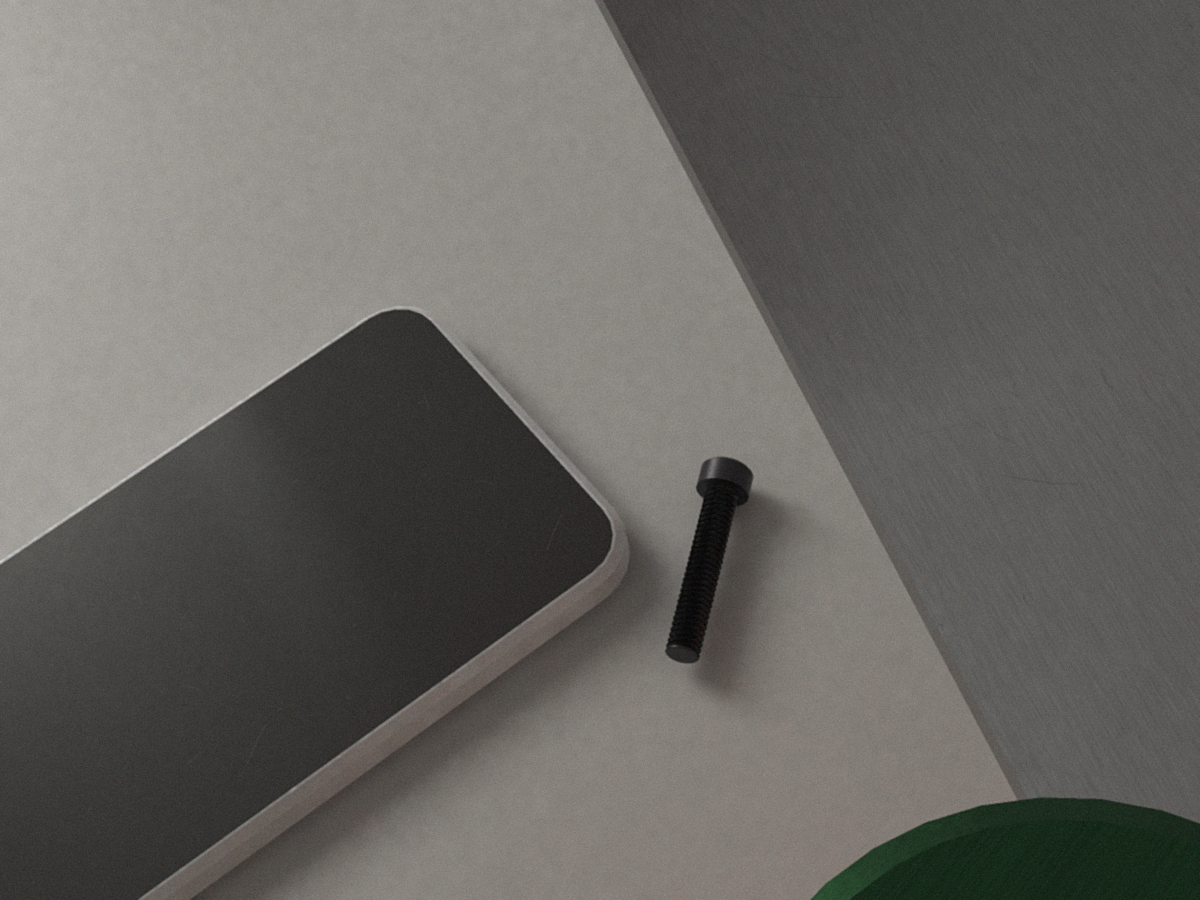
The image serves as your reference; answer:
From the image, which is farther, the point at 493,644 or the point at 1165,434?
the point at 1165,434

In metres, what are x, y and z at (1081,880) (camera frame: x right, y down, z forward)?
(0.045, 0.040, 0.195)

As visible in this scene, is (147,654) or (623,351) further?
(623,351)

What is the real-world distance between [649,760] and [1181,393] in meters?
1.187

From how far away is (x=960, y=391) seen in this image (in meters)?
1.487

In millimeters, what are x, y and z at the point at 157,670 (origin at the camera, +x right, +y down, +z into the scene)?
(-75, 38, 357)

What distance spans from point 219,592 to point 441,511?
0.134 feet

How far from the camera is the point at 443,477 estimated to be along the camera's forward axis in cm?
36.9

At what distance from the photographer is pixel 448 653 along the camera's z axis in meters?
0.349

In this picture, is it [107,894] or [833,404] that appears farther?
[833,404]

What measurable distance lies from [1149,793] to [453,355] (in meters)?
1.018

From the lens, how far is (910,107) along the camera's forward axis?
163.7 centimetres

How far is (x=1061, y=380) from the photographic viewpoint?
1478mm

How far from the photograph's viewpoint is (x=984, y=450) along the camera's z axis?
1457mm

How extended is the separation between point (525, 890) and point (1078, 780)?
1039mm

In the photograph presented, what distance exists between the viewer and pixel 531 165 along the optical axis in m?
0.417

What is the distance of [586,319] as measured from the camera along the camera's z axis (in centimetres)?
39.3
